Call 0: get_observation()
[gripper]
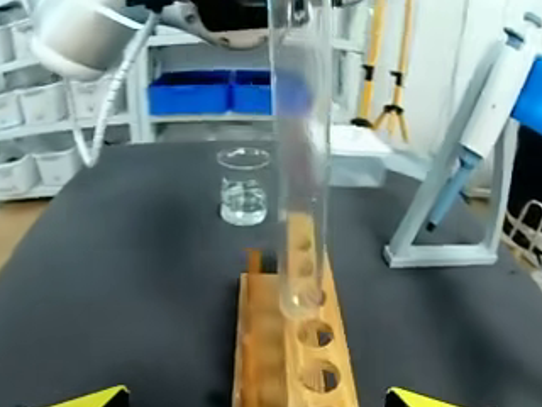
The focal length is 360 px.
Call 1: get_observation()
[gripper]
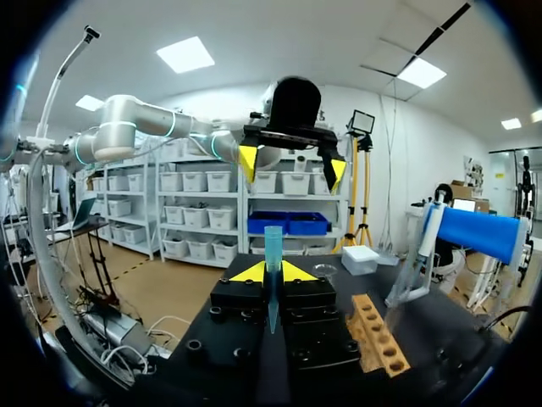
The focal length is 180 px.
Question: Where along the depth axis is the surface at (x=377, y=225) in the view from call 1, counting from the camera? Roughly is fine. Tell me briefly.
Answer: It's about 2.3 m away.

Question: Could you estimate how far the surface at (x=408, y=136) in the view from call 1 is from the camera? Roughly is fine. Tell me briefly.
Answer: 2.2 m.

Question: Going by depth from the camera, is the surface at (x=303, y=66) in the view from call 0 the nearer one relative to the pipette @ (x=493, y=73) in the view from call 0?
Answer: yes

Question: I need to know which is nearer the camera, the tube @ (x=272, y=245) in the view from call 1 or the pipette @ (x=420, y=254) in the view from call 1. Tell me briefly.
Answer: Going with the tube.

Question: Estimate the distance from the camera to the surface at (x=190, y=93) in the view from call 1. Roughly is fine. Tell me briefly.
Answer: Looks like 2.4 m.

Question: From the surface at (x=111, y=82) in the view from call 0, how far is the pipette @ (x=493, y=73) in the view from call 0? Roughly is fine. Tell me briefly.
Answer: Around 1.8 m.

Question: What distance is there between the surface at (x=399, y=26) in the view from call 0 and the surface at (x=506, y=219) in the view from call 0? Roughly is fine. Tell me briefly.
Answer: My estimate is 1.4 m.

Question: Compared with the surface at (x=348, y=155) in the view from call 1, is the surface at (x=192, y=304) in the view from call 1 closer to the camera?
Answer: yes

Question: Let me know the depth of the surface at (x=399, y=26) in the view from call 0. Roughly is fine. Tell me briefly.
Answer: I'd say 2.0 m.

